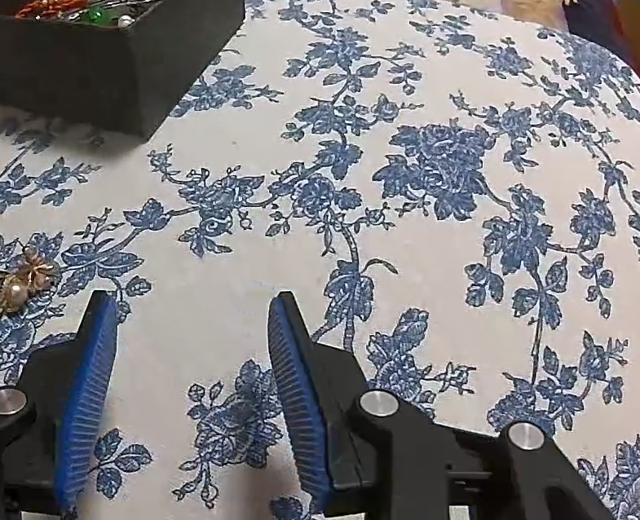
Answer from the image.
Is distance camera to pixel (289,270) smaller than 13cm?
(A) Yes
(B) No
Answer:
(B) No
